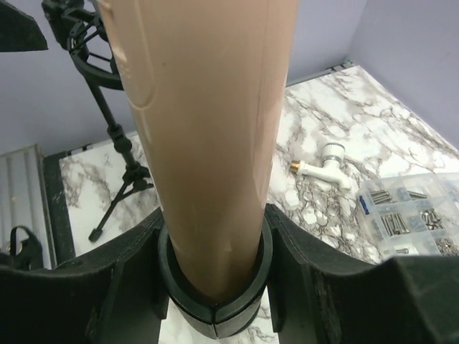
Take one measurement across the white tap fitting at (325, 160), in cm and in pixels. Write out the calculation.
Actual size ≈ 6.9 cm
Edges: (320, 178), (332, 142)
Size in the image = √((332 - 320)² + (178 - 142)²) = 38 px
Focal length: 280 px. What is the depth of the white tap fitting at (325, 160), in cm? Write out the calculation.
Distance = focal length × actual size / size in the image = 280 × 6.9 / 38 = 50.8 cm
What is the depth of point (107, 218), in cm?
43.1
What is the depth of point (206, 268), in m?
0.097
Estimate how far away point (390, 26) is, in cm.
59.6
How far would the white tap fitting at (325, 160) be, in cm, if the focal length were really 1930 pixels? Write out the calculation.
Distance = focal length × actual size / size in the image = 1930 × 6.9 / 38 = 350.4 cm
